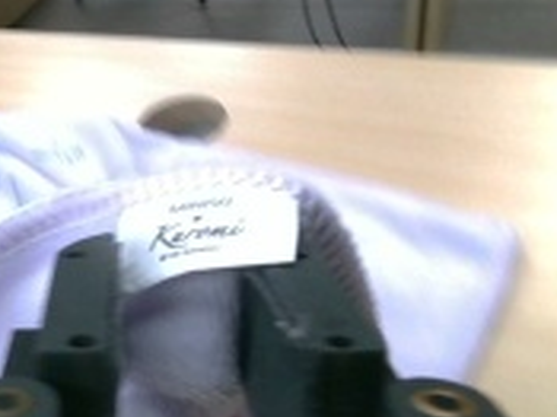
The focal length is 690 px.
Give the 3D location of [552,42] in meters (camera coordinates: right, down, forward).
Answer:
(0.541, -0.335, 1.597)

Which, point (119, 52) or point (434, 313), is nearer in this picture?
point (434, 313)

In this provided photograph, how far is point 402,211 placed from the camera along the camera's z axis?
0.309 meters

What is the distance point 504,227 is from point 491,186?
0.031 metres

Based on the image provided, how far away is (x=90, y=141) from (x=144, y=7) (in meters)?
1.700

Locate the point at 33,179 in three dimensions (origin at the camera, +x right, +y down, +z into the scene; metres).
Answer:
(-0.116, -0.014, 0.315)

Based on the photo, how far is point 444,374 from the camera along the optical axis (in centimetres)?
24.9

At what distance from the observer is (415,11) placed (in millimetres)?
1491

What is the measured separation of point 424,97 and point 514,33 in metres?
1.358

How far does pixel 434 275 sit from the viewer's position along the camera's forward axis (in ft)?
0.934

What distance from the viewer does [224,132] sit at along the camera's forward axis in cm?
37.5

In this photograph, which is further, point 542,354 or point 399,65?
point 399,65

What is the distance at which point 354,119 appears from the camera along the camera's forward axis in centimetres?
37.3

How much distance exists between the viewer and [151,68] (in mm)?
435

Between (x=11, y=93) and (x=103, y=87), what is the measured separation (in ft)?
0.210

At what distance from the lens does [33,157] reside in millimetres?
330

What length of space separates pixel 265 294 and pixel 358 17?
1.735 m

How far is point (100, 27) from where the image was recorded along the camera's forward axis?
188.3 centimetres

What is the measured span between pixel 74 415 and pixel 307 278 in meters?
0.037

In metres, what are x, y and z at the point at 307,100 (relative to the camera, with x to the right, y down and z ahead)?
(0.013, -0.058, 0.390)
